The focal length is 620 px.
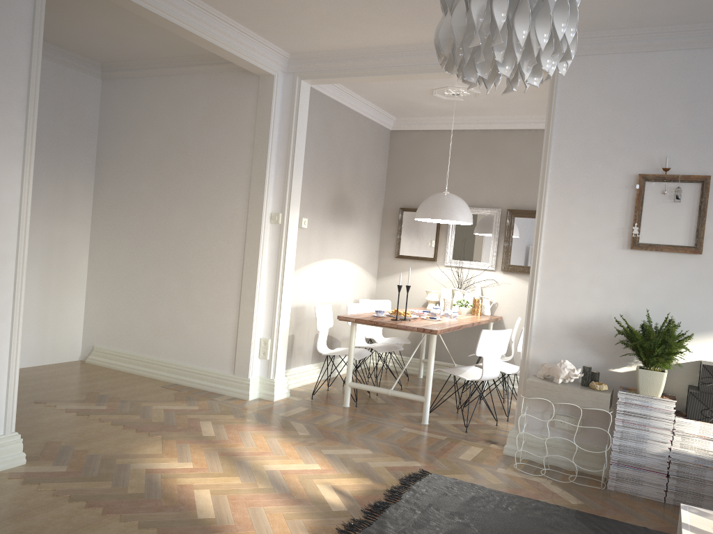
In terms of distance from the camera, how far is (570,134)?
4024mm

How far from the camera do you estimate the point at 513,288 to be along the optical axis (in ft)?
20.7

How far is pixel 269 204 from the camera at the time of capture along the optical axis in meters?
5.02

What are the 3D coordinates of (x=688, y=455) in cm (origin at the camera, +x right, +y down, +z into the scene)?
(187, 101, 348)

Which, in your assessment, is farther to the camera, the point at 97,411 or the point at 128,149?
the point at 128,149

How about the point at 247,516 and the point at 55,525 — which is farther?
the point at 247,516

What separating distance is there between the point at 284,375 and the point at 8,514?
2680mm

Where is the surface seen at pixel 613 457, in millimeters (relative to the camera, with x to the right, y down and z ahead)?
(1524, 1074, 3657)

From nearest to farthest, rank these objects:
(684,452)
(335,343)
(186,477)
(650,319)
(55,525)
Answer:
(55,525)
(186,477)
(684,452)
(650,319)
(335,343)

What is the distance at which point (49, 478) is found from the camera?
3088 millimetres

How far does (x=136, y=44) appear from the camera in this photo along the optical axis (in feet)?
16.4

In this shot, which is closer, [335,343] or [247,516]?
[247,516]

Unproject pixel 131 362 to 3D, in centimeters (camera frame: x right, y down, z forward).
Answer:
(-202, 78, 557)

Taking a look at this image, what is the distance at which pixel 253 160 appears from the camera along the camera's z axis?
4999mm

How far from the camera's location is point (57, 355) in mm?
5679

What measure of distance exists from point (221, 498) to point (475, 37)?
2.48 metres

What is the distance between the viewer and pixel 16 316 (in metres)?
3.14

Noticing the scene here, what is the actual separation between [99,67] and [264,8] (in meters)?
2.48

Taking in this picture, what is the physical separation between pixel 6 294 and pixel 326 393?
2953 millimetres

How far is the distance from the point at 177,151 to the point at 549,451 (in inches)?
151

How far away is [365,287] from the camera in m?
6.77

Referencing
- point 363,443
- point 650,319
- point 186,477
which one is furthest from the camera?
point 363,443

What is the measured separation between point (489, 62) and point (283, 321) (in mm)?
3792
